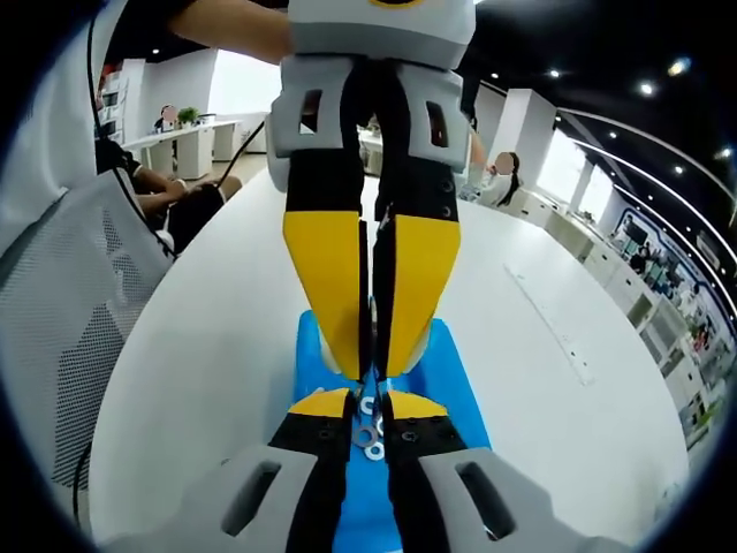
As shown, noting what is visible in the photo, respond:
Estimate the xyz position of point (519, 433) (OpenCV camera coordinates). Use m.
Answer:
(0.149, 0.151, 0.173)

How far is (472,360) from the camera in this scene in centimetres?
24.5

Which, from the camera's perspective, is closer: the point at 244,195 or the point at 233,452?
the point at 233,452

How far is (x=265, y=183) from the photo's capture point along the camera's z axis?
53.1 cm

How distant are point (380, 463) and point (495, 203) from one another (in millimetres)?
2137

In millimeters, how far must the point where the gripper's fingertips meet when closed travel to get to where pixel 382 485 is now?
83

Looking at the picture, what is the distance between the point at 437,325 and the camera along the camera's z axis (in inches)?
8.07

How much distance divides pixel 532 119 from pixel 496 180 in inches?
102.60

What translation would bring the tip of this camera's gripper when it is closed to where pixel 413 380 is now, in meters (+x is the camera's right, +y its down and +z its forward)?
(0.036, 0.028, 0.081)

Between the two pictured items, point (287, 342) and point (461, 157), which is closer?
point (461, 157)

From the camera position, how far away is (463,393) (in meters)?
0.16

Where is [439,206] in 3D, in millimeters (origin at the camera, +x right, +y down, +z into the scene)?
(21, -23, 69)

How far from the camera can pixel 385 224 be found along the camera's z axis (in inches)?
2.92

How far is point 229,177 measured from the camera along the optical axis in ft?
2.57

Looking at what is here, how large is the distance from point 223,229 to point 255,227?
2.10 inches

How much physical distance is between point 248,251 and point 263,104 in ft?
14.78

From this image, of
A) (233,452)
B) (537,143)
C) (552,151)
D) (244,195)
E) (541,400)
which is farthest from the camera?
(552,151)

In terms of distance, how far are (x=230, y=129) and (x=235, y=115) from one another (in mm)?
708

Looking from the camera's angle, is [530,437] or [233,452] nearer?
[233,452]

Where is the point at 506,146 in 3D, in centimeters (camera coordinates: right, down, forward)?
(230.1, -229.8, 319.5)

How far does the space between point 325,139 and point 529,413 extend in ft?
0.96

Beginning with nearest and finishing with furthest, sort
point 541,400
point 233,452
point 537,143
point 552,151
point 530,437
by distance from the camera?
point 233,452 → point 530,437 → point 541,400 → point 537,143 → point 552,151

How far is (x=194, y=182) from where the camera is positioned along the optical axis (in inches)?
93.08

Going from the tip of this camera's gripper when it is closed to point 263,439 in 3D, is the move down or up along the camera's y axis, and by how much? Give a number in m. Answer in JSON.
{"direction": "down", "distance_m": 0.052}

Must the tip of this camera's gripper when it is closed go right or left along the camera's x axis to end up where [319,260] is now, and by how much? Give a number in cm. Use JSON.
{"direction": "left", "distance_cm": 1.7}

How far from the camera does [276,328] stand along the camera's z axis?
0.22 metres

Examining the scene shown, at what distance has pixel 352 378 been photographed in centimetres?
6.5
